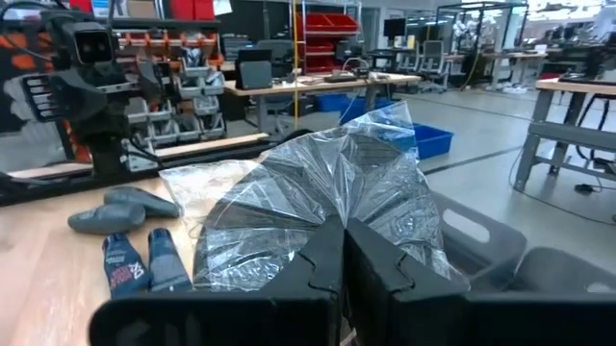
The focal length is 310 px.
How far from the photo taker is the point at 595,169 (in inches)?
91.67

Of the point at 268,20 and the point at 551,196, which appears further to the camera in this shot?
the point at 268,20

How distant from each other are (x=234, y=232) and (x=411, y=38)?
5.374 metres

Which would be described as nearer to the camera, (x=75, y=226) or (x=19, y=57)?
(x=75, y=226)

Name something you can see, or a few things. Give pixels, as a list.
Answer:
- clear crinkled plastic packet [322, 192]

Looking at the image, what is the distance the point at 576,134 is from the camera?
2.037 metres

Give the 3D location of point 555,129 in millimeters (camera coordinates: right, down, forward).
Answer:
(1704, -316, 2137)

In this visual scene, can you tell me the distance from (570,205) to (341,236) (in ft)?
9.124

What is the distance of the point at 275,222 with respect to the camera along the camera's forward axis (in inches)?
4.54

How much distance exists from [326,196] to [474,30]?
19.867 feet

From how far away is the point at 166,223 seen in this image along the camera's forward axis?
0.457 metres

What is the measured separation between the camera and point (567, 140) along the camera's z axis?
6.843 feet

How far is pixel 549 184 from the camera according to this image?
2484mm

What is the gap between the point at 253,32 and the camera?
3.737 meters

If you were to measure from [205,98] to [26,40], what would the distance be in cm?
105.1

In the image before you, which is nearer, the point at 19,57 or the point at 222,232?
the point at 222,232

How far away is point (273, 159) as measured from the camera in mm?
126

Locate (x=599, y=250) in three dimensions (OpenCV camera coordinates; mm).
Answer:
(1601, 417, 1711)
